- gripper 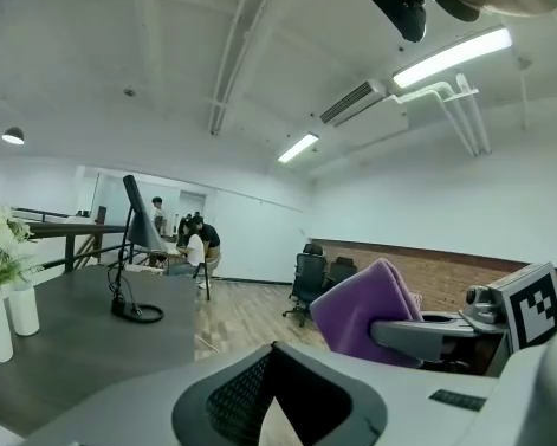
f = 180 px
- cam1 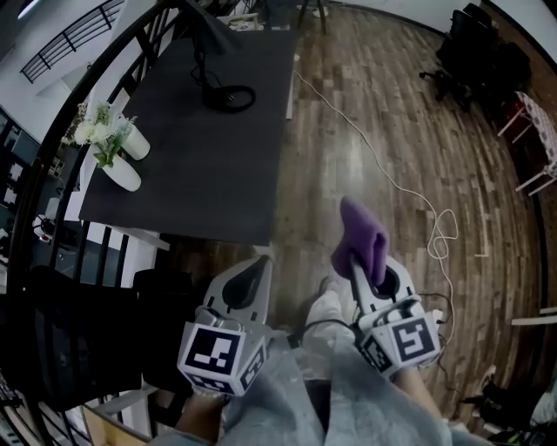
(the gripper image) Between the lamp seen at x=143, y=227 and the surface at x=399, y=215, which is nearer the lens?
the lamp seen at x=143, y=227
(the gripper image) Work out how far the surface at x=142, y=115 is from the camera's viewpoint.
3.05m
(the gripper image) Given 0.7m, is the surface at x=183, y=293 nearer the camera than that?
no
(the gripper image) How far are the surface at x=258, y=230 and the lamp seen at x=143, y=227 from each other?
3.79m
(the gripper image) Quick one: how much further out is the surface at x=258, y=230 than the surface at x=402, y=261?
1.81m
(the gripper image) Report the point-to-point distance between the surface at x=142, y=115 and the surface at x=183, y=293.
4.24m
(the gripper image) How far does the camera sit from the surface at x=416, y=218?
2.39m
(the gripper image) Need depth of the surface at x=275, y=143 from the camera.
4.02m
